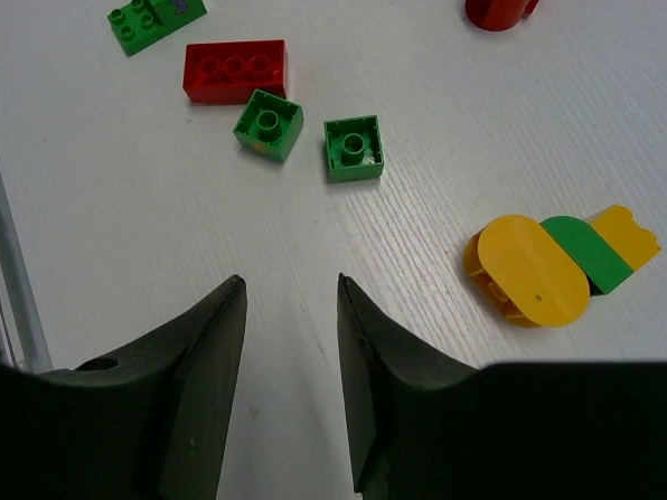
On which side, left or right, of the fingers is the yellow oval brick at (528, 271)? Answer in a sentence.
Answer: To bring the tool in line with the yellow oval brick at (528, 271), nudge it right.
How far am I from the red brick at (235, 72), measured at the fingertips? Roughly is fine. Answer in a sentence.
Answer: Measured at the fingertips, my distance to the red brick at (235, 72) is 19 centimeters.
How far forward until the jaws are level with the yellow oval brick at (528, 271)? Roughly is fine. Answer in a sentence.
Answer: The forward offset of the yellow oval brick at (528, 271) from the gripper's fingertips along the approach axis is 5 centimeters.
